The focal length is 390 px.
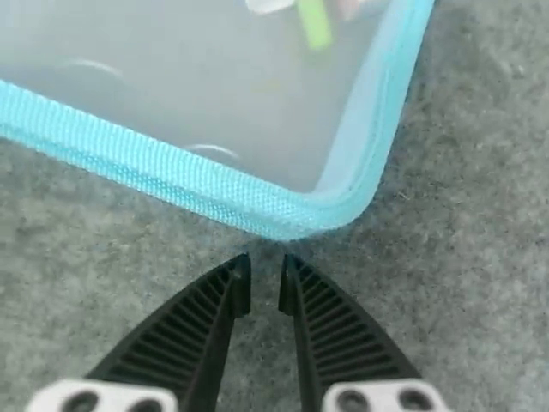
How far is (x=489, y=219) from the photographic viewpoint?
0.152 m

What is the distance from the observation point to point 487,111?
0.508ft

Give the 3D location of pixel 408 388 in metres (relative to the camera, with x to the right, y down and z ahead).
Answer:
(0.024, 0.035, 0.074)

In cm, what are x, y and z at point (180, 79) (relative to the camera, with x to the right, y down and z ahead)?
(-3.6, -4.5, 13.7)

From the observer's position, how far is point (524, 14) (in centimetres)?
16.1

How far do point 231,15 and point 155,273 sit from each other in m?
0.096

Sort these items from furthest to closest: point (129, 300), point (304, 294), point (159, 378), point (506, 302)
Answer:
1. point (506, 302)
2. point (129, 300)
3. point (304, 294)
4. point (159, 378)

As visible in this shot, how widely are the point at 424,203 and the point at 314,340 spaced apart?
0.079 metres

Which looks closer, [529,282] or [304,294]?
[304,294]

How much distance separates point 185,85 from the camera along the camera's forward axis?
13.7cm

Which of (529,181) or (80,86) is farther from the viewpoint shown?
(529,181)

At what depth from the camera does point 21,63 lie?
0.423 ft

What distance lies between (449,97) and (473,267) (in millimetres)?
67

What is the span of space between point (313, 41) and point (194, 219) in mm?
80

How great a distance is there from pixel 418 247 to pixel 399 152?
37 mm

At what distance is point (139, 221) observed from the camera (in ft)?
0.431

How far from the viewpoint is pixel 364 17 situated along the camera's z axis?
150mm

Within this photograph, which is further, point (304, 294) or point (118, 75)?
point (118, 75)

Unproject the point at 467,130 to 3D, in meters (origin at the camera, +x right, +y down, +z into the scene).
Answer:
(0.073, -0.030, 0.153)

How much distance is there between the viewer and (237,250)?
0.136 meters

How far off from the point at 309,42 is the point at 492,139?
0.269 ft

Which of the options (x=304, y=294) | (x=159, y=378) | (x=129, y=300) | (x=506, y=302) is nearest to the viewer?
(x=159, y=378)

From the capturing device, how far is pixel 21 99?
9.2 centimetres
